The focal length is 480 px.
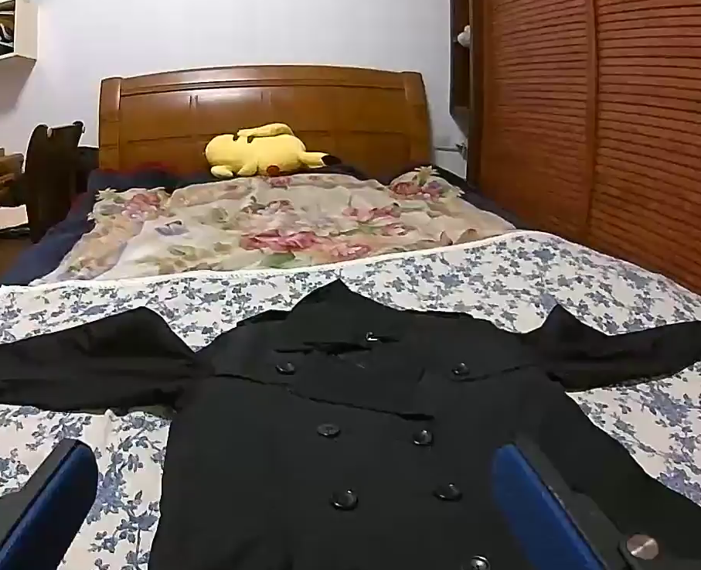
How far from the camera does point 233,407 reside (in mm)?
480

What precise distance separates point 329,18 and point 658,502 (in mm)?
2195

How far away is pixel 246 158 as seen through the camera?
5.858 ft

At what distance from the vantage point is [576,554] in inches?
2.93

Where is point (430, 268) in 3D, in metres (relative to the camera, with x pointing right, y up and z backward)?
(0.161, 0.034, -0.959)

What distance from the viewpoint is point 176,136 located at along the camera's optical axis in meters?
1.866

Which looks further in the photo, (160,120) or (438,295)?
(160,120)

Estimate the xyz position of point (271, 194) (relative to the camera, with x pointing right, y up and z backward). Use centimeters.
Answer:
(-27.2, 32.0, -164.5)

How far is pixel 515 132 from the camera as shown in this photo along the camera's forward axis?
1.620 meters

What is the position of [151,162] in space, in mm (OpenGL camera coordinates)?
(-827, 532, -1848)

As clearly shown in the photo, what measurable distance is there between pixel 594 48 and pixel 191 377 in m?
1.324

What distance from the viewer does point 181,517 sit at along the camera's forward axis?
0.333 metres

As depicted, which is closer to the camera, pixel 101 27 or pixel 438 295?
pixel 438 295

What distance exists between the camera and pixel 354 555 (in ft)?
1.020

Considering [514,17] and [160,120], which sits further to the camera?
[160,120]

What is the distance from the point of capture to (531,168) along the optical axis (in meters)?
1.547

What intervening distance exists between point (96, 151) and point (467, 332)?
1825mm

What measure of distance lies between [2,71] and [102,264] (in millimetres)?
1517

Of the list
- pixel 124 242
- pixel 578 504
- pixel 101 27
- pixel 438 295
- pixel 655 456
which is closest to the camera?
pixel 578 504

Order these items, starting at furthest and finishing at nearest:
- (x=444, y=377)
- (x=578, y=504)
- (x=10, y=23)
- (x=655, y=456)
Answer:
1. (x=10, y=23)
2. (x=444, y=377)
3. (x=655, y=456)
4. (x=578, y=504)

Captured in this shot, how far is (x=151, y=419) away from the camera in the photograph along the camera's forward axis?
1.545 feet

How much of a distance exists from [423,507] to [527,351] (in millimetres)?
306

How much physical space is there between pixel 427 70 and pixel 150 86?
1.287 m
